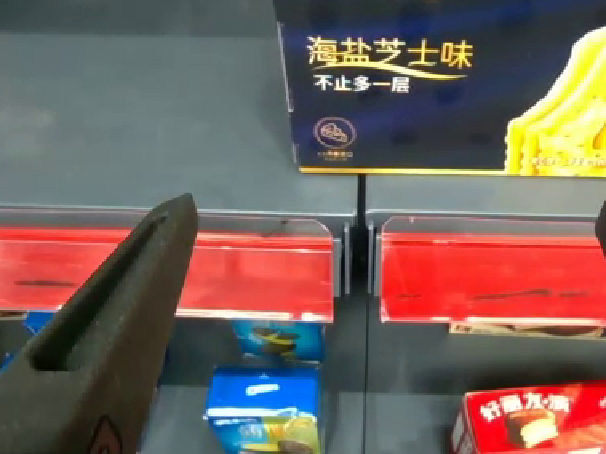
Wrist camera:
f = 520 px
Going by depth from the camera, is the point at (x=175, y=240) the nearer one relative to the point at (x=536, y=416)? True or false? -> True.
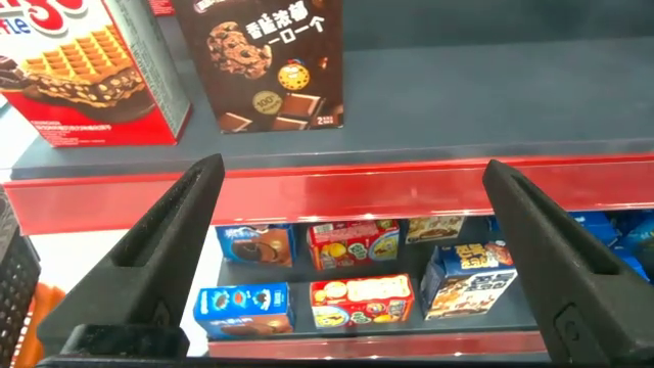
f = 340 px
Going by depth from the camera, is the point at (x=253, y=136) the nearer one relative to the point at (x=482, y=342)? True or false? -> True.
